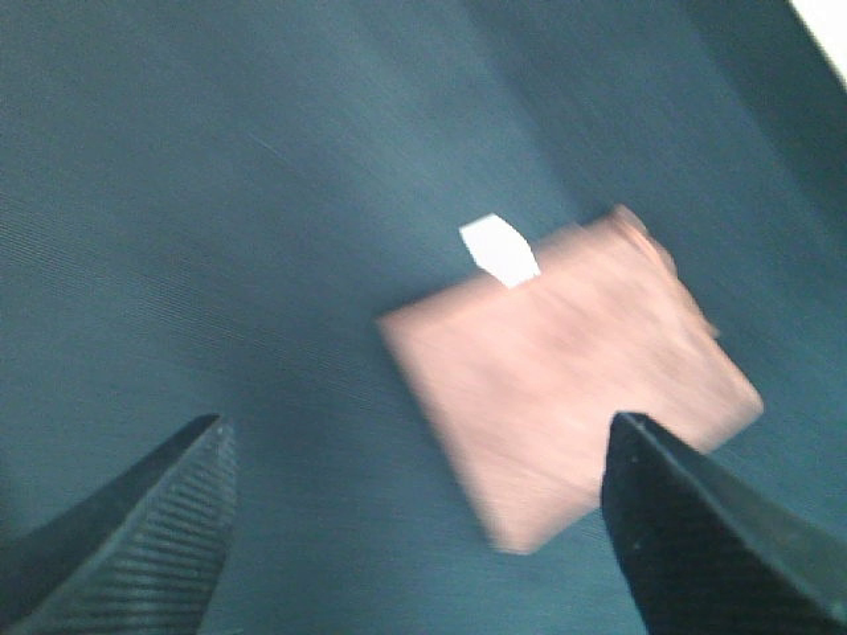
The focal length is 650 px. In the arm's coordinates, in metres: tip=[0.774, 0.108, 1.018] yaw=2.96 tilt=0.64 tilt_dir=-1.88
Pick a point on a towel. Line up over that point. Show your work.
Towel: at (569, 376)
Where the gripper would land: (366, 466)
Error right in the picture ~ 0.131 m
Error up in the picture ~ 0.058 m
Picture right, in the arm's axes = (cos(yaw), sin(yaw)) = (cos(2.96), sin(2.96)) = (-0.984, 0.181)
Picture up, in the arm's axes = (-sin(yaw), cos(yaw)) = (-0.181, -0.984)
Move = error right * picture right + error up * picture up = 0.131 * (-0.984, 0.181) + 0.058 * (-0.181, -0.984) = (-0.139, -0.033) m
Target = tip + move = (0.774, 0.108) + (-0.139, -0.033) = (0.635, 0.075) m
Distance to move = sqrt((-0.139)**2 + (-0.033)**2) = 0.143 m
Already lined up (within 0.02 m)? 0.143 >= 0.02, so no
